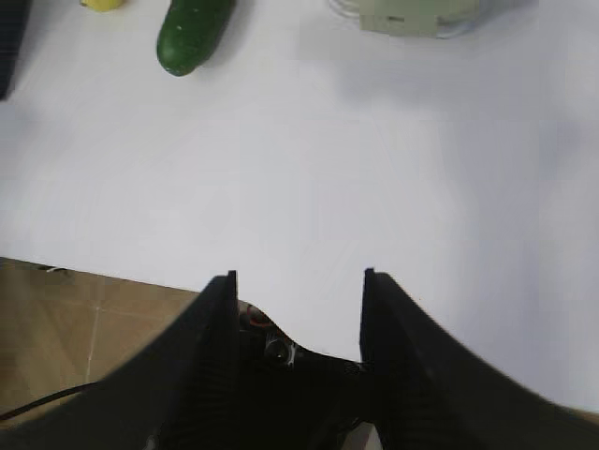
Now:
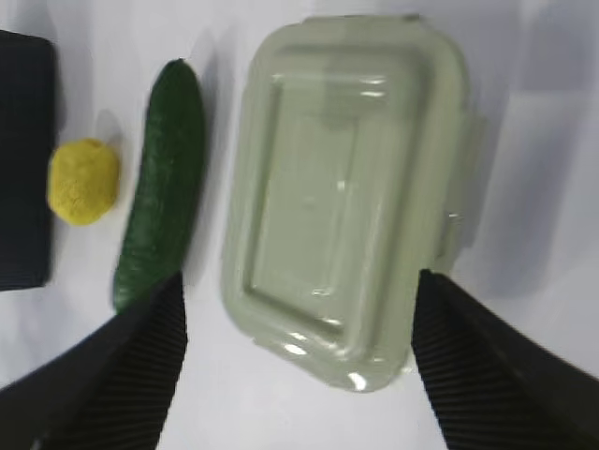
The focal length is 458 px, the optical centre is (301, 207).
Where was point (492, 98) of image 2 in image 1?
out of view
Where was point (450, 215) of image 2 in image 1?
out of view
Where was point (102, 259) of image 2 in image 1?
[101, 58]
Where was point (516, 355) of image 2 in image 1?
on the gripper
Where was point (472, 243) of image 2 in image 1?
out of view
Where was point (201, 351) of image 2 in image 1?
[234, 121]
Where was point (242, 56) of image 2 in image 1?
out of view
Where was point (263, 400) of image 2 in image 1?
[307, 146]
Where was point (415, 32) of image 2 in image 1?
out of view
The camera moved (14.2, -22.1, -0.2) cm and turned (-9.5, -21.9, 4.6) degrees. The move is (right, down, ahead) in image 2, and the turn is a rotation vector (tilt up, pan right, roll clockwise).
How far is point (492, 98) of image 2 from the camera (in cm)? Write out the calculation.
Match in image 1: out of view, so can't triangulate
Estimated depth: about 19.9 cm
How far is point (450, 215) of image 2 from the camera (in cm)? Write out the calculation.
Match in image 1: out of view, so can't triangulate
Estimated depth: about 16.0 cm
